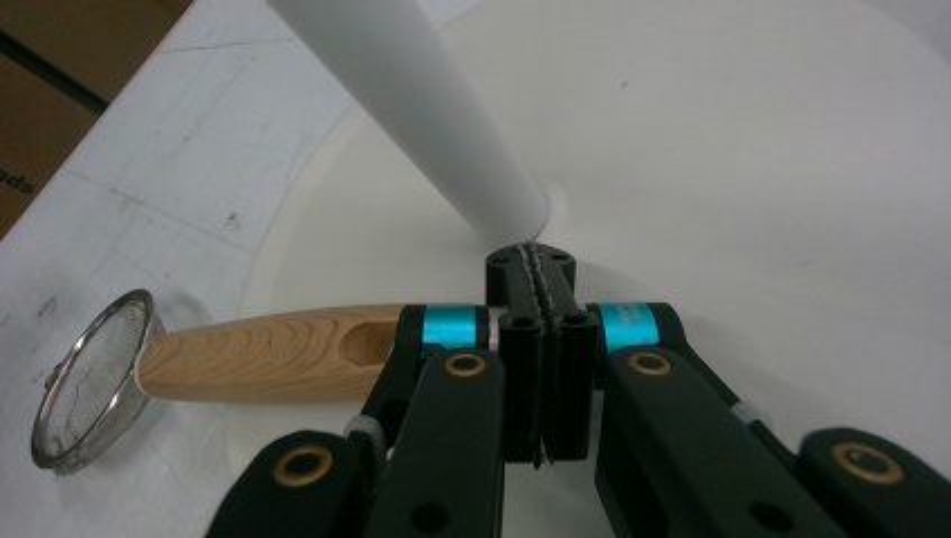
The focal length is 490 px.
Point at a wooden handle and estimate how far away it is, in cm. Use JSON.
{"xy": [299, 357], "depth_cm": 10.8}
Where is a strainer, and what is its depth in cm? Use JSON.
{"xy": [93, 397], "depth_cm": 20.8}
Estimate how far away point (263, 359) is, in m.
0.113
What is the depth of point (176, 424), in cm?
17.3
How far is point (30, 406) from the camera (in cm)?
23.4
